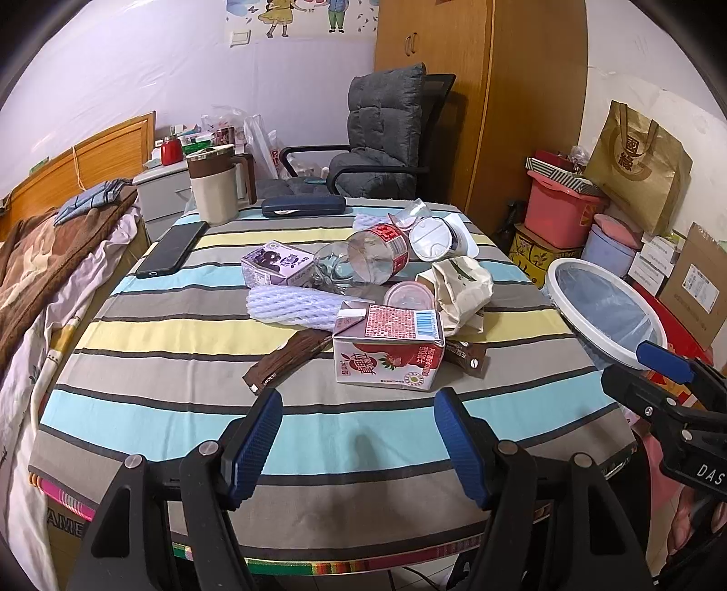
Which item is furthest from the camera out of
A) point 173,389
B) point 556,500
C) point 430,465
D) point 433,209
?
point 433,209

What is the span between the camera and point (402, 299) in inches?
9.17

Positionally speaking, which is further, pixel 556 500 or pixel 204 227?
pixel 204 227

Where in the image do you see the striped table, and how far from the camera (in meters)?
(182, 364), 0.203 meters

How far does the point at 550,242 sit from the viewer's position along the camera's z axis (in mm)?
726

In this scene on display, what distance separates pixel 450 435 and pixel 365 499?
0.272 feet

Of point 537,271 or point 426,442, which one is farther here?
point 537,271

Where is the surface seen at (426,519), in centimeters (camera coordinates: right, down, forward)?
(3.9, 11.7, 12.9)

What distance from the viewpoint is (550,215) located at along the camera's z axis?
0.683 m

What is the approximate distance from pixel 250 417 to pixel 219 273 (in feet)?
0.894

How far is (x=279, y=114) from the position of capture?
3.237 ft

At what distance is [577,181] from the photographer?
0.528 meters

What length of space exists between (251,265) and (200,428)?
0.541ft

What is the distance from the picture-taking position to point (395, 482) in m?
0.148

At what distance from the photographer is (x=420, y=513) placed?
0.133 meters

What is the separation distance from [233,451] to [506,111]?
90.9cm

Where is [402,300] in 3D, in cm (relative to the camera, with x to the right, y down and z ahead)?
(3.5, -1.6, 23.3)

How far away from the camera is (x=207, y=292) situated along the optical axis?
0.914 feet
